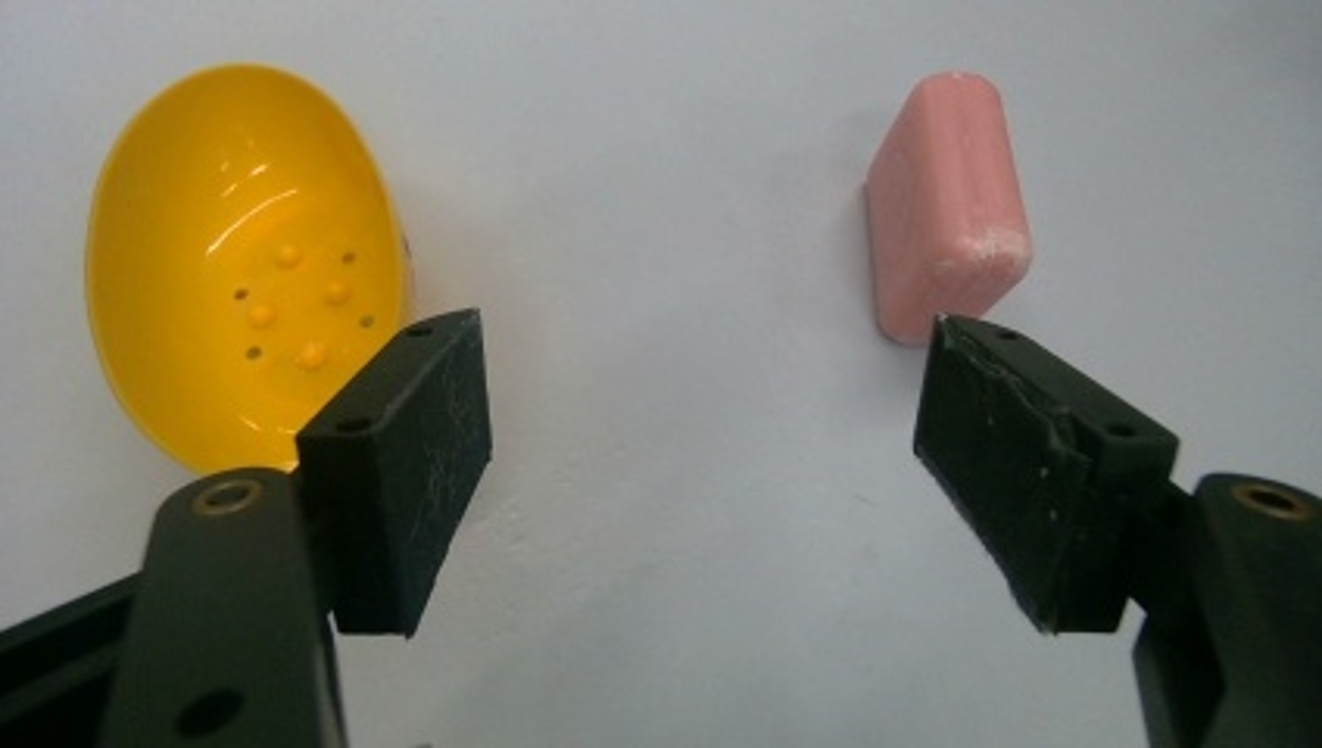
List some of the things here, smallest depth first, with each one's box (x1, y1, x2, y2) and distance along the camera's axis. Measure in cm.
1. pink soap bar: [867, 72, 1032, 346]; 19.2 cm
2. yellow soap dish: [84, 65, 412, 474]; 20.1 cm

